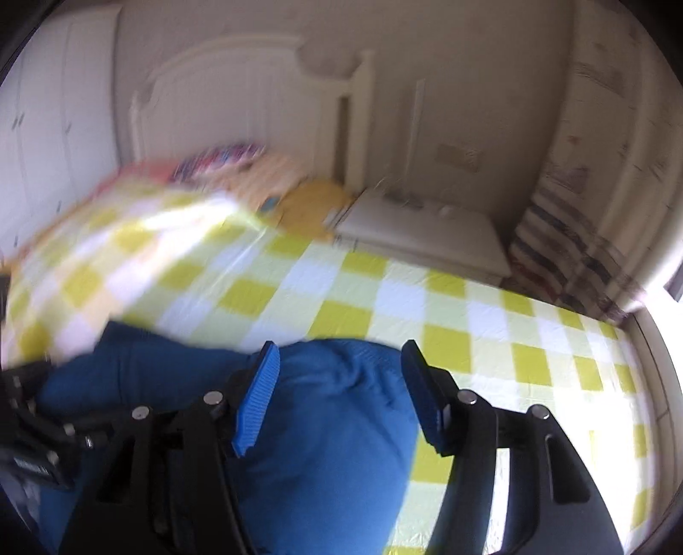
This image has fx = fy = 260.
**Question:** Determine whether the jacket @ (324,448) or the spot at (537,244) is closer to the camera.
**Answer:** Closer: the jacket @ (324,448)

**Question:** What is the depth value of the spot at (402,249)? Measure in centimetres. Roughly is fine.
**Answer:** Close to 68 cm.

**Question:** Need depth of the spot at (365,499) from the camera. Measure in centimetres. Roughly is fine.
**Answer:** 12 cm.

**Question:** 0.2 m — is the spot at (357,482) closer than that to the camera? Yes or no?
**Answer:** yes

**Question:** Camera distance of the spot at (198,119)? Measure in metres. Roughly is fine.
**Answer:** About 0.96 m from the camera.

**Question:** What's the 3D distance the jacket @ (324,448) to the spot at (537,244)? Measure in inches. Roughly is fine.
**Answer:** Best guess: 31 in.

